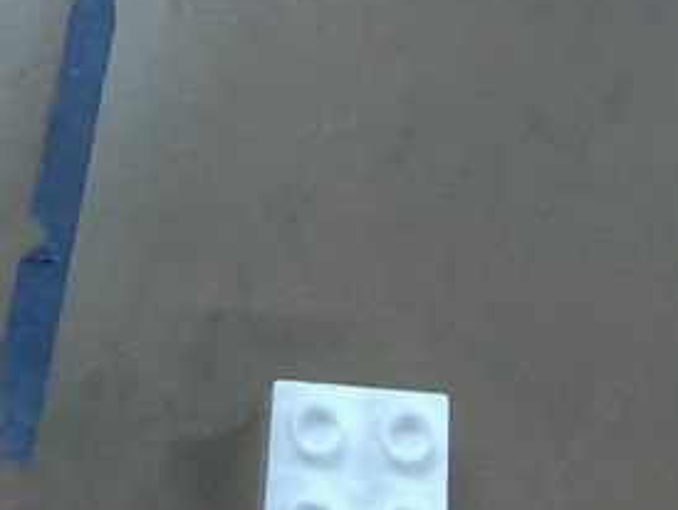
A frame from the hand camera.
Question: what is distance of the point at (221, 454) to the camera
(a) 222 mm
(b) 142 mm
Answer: a

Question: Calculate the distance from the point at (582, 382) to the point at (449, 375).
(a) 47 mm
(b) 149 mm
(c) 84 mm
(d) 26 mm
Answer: d

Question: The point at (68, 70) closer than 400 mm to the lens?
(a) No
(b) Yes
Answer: b

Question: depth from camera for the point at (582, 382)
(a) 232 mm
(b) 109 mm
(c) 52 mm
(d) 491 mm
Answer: a

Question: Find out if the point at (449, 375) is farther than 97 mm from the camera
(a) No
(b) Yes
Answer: b

